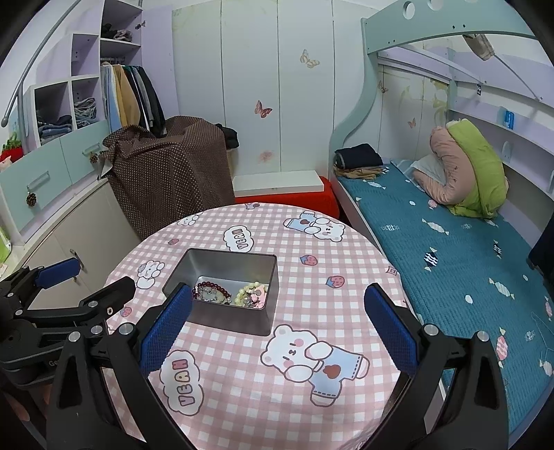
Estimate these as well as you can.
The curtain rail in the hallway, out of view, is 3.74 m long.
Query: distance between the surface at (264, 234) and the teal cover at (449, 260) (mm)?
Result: 804 millimeters
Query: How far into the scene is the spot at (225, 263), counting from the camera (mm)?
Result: 322 millimeters
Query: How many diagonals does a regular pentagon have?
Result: A regular pentagon has five diagonals.
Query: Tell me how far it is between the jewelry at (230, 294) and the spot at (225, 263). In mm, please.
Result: 50 millimeters
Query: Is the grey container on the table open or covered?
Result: It is open at the top, with nothing covering it.
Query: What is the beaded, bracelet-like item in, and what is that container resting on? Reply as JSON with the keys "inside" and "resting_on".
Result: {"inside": "grey bin", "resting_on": "table with a pink checked cloth"}
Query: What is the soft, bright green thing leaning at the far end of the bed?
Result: A pillow or cushion
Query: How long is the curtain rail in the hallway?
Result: 3.74 m
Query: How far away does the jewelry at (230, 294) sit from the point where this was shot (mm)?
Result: 315 millimeters
